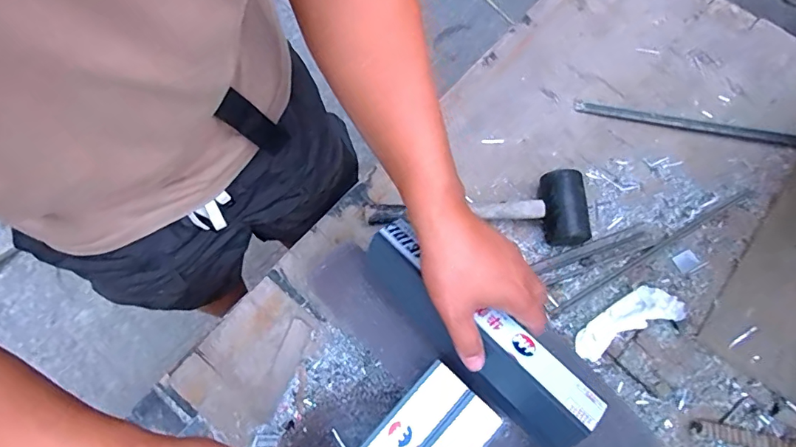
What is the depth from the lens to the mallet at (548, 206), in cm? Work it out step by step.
Edge pixels: (369, 224), (587, 198)
Physical size across the line of sight ≈ 30.8 cm
Size in the image = √((587 − 369)² + (224 − 198)²) = 220 px
Focal length ≈ 470 px
Distance from the camera = focal length × physical size ÷ size in the image = 470 × 30.8 ÷ 220 = 65.8 cm
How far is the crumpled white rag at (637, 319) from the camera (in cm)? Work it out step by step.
Edge pixels: (575, 352), (681, 301)
Physical size across the line of sight ≈ 15.8 cm
Size in the image = √((681 − 575)² + (352 − 301)²) = 118 px
Distance from the camera = focal length × physical size ÷ size in the image = 470 × 15.8 ÷ 118 = 62.9 cm
